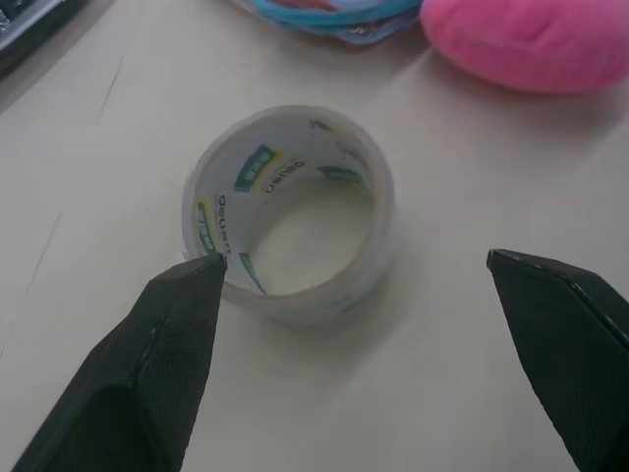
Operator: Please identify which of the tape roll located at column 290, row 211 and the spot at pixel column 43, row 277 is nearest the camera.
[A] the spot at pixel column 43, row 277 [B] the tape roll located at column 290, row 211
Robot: B
